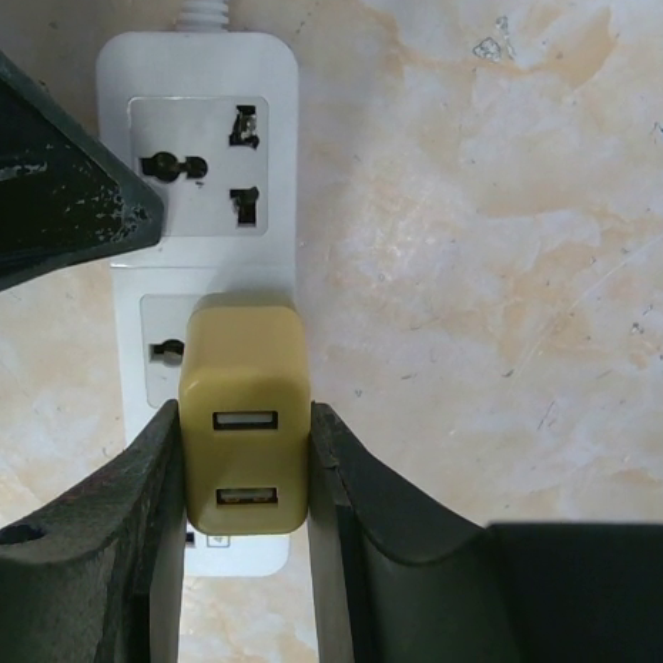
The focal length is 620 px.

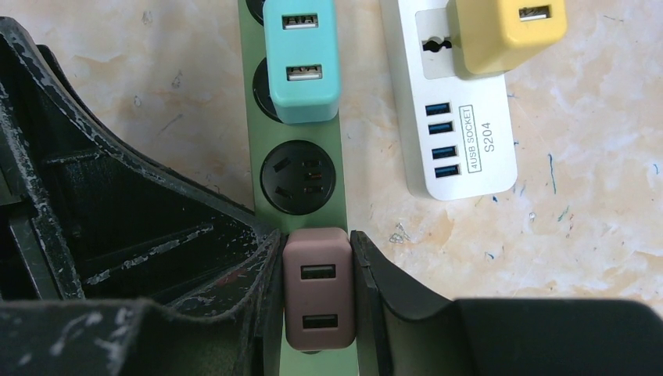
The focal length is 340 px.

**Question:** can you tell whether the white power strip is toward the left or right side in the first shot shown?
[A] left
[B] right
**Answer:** [A]

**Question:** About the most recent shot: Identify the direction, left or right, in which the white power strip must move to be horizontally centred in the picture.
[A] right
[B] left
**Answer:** [B]

